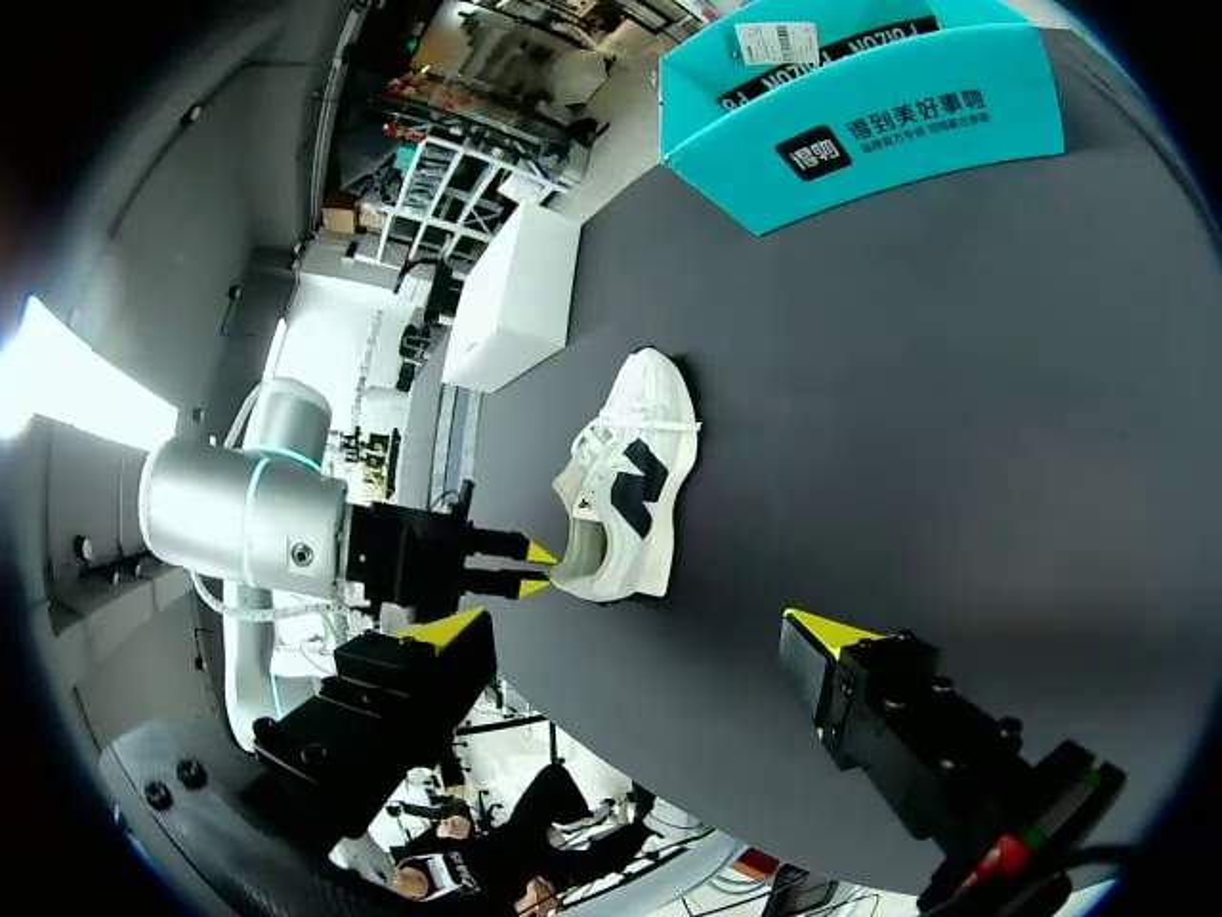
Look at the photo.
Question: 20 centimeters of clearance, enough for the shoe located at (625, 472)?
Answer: yep

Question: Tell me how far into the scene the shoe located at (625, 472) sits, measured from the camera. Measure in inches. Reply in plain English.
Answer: The range from the camera to the shoe located at (625, 472) is 16.0 inches.

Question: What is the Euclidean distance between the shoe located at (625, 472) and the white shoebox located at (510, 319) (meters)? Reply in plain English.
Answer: A string stretched from the shoe located at (625, 472) to the white shoebox located at (510, 319) would measure 0.391 meters.

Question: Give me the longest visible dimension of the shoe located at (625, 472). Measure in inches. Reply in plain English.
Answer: The real-world length of the shoe located at (625, 472) comes to approximately 11.1 inches.

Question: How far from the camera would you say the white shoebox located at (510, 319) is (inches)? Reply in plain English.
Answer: From the lens, the white shoebox located at (510, 319) is about 24.5 inches away.

